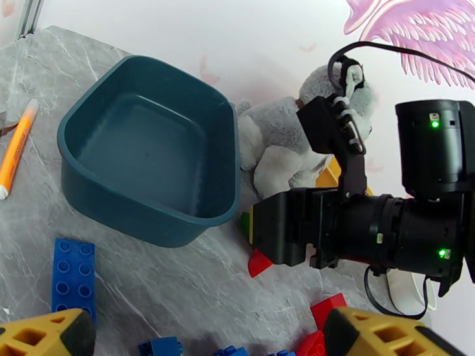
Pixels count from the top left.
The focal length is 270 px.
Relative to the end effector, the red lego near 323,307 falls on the right.
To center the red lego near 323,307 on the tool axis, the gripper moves 128 mm right and 157 mm down.
